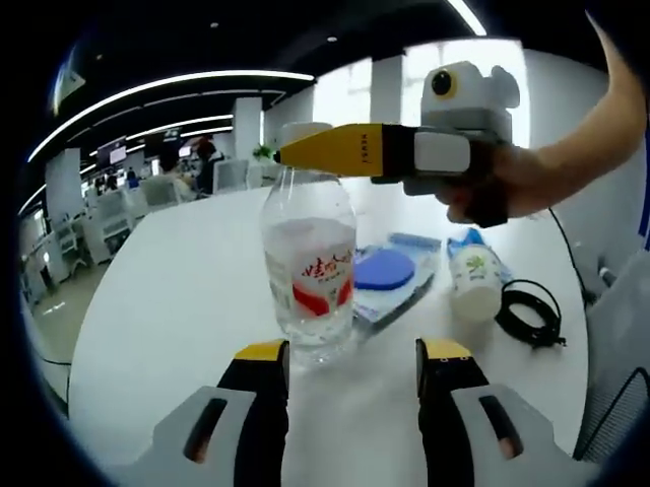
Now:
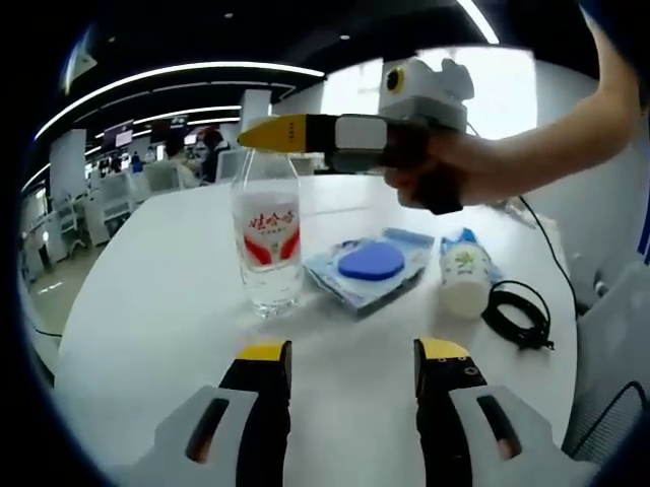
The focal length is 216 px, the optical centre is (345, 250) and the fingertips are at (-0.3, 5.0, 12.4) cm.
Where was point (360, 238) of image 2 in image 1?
[366, 246]
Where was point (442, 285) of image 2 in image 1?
[453, 291]
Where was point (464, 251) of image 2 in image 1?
[474, 254]
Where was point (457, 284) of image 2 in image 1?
[470, 290]
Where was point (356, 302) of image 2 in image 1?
[371, 316]
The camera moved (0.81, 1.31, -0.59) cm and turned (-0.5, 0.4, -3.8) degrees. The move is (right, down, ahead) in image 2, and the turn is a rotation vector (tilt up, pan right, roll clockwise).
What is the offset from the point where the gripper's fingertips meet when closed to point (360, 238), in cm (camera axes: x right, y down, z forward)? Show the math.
Match in image 1: (366, 246)
Lens distortion: small
Corrected for the turn = (366, 246) rotated by (0.5, -0.4, 3.8) degrees = (365, 245)
Shift in y = 245 - 238 = 7 px, too small to triangulate
Depth by eye ≈ 36.1 cm
Right of the camera ≈ 2.4 cm
Down from the camera ≈ -1.9 cm
Offset = (right, down, depth) - fingertips = (2.4, -1.9, 36.1) - (-0.3, 5.0, 12.4) = (2.7, -6.9, 23.7) cm
Between the fingers? no
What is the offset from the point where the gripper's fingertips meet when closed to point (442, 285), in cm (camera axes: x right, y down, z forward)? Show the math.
Match in image 1: (453, 291)
Lens distortion: too large to triangulate
Depth by eye ≈ 22.2 cm
Right of the camera ≈ 10.8 cm
Down from the camera ≈ 3.9 cm
Offset = (right, down, depth) - fingertips = (10.8, 3.9, 22.2) - (-0.3, 5.0, 12.4) = (11.1, -1.1, 9.8) cm
Between the fingers? no
